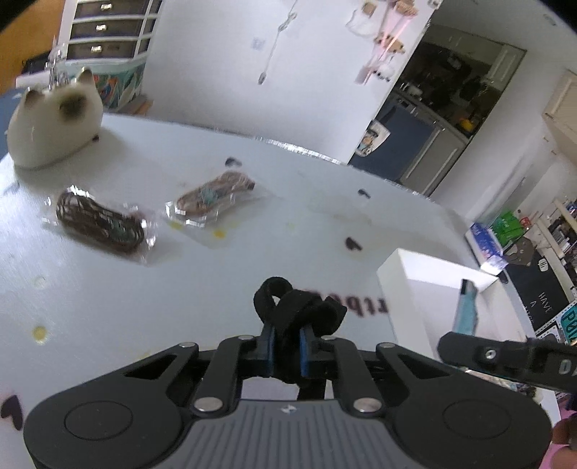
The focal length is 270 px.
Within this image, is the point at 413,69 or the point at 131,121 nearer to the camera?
the point at 131,121

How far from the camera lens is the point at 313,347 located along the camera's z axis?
104 mm

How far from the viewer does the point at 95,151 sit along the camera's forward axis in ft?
1.015

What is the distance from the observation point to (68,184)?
10.06 inches

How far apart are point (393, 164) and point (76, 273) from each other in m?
1.696

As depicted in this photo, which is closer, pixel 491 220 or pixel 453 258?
pixel 453 258

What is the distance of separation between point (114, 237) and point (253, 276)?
15.5 centimetres

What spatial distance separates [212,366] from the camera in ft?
0.260

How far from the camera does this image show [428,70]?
247.0cm

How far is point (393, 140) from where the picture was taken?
53.68 inches

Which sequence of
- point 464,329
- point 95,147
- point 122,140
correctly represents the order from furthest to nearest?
1. point 122,140
2. point 95,147
3. point 464,329

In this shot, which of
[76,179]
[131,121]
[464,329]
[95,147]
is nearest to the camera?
[464,329]

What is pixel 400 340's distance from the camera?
0.292 metres

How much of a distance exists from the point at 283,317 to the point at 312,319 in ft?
0.050

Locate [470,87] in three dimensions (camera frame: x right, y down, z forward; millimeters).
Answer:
(1997, -1925, 1950)

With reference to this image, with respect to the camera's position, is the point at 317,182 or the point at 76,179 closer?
the point at 76,179

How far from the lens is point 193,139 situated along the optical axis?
1.358 ft

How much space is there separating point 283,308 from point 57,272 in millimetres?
231

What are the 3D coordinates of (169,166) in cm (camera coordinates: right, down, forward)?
(-17.1, -14.1, 34.6)

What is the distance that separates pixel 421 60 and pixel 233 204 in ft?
12.363

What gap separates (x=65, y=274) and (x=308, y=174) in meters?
0.409

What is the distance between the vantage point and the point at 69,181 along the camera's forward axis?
0.847 feet

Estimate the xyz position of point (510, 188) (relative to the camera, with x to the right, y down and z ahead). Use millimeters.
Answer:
(1702, -579, 1471)
